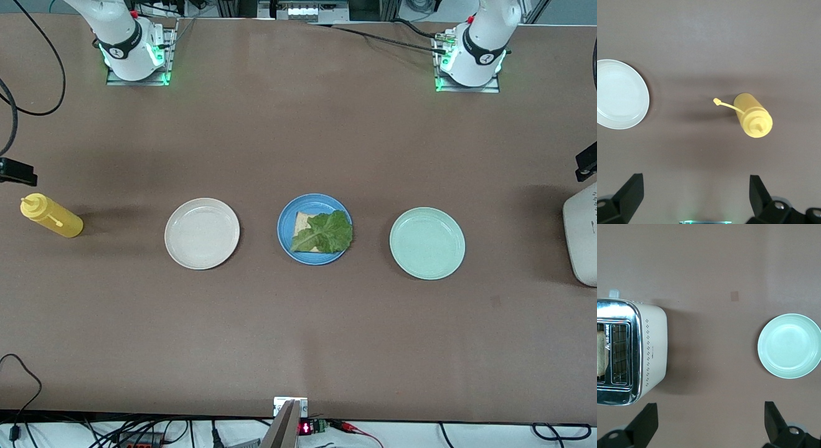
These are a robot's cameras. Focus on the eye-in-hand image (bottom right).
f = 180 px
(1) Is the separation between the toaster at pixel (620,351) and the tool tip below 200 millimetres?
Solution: No
